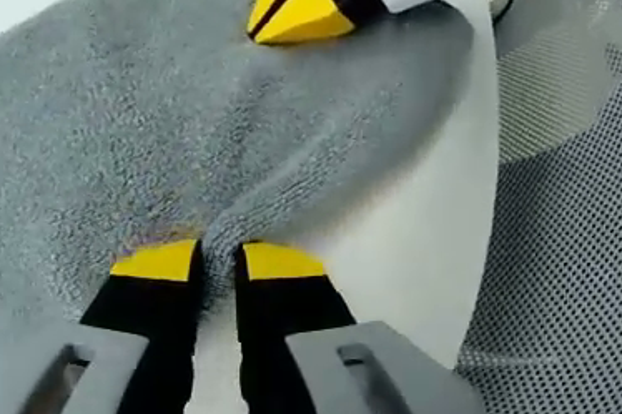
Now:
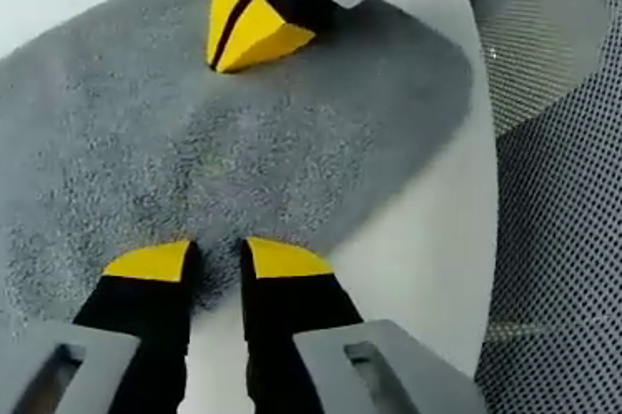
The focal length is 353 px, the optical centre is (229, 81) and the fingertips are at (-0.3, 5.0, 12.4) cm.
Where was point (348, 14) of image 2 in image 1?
[392, 15]
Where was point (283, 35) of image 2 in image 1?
[330, 21]
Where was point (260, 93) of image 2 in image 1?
[294, 70]
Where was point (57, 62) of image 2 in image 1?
[87, 20]
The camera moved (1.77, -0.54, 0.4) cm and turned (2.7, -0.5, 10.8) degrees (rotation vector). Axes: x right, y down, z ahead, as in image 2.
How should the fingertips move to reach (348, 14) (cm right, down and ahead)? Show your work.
In image 1: (392, 15)
Lens distortion: too large to triangulate
Depth by eye ≈ 20.3 cm
Right of the camera ≈ 7.2 cm
Down from the camera ≈ -4.1 cm
From the fingertips = (right, down, depth) - fingertips = (7.2, -4.1, 20.3) - (-0.3, 5.0, 12.4) = (7.5, -9.1, 7.9) cm
Between the fingers? no
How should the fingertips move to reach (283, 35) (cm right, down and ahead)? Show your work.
In image 1: (330, 21)
Lens distortion: small
With the camera's turn undone = (330, 21) rotated by (-2.7, 0.5, -10.8) degrees = (321, 20)
Disparity in x = 321 - 283 = 38 px
Pixels from centre = 321 - 229 = 92 px
Depth = (focal length · move right - pixels from centre · move ahead) / disparity = (353 · 1.77 - 92 · 0.4) / 38 = (624.81 - 36.8) / 38 = 588.01 / 38 = 15.5 cm
Right of the camera = (x - centre x) · depth / focal length = (283 - 229) · 15.5 / 353 = 2.4 cm
Down from the camera = (y - centre y) · depth / focal length = (35 - 81) · 15.5 / 353 = -2.0 cm
From the fingertips = (right, down, depth) - fingertips = (2.4, -2.0, 15.5) - (-0.3, 5.0, 12.4) = (2.7, -7.0, 3.1) cm
Between the fingers? no
